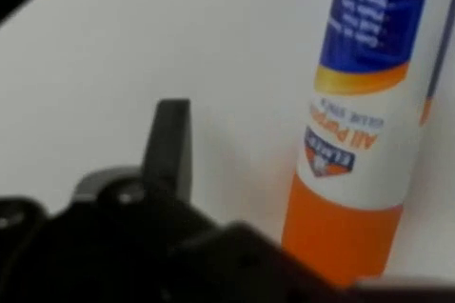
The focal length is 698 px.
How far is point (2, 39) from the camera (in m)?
0.169
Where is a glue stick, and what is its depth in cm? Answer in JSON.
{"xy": [379, 15], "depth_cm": 13.5}
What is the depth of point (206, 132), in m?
0.175
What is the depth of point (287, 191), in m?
0.178
